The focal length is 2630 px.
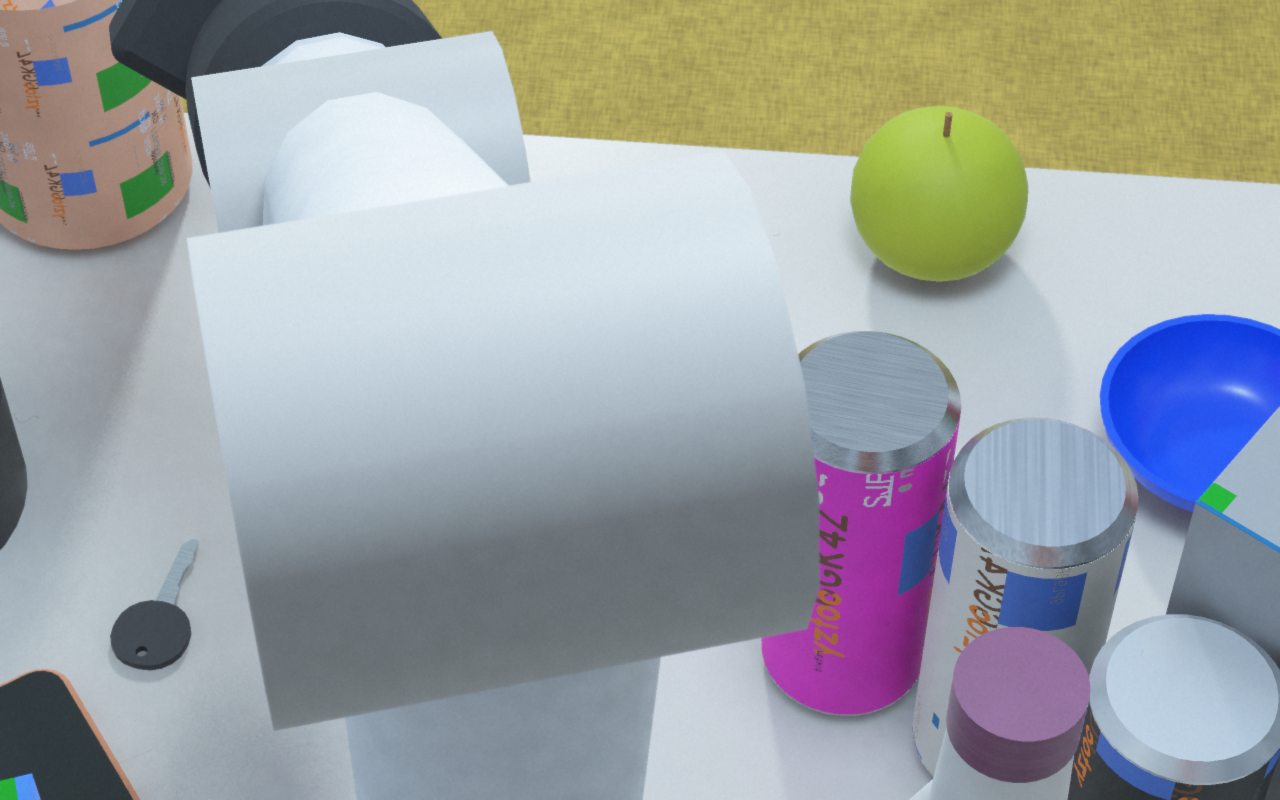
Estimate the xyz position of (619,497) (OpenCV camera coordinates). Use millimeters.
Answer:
(-2, 12, 320)

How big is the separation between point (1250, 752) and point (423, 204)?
40.5cm

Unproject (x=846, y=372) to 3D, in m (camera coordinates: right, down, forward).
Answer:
(0.060, -0.008, 0.761)

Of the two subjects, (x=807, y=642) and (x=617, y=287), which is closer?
(x=617, y=287)

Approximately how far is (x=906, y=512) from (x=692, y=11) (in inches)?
55.05

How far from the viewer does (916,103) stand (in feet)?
6.72

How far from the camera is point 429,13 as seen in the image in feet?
6.93

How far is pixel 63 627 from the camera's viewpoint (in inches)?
34.10

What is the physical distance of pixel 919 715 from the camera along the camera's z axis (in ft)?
2.69

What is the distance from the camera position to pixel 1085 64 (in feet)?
6.81

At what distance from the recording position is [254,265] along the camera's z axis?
1.069ft

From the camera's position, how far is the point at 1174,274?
96.7 centimetres

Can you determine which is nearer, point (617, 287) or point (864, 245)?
point (617, 287)

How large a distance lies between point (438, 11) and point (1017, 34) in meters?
0.46

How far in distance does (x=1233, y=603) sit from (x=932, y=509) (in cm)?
10.1

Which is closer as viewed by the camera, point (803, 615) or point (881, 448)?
point (803, 615)

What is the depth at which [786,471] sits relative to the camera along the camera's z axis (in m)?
0.32
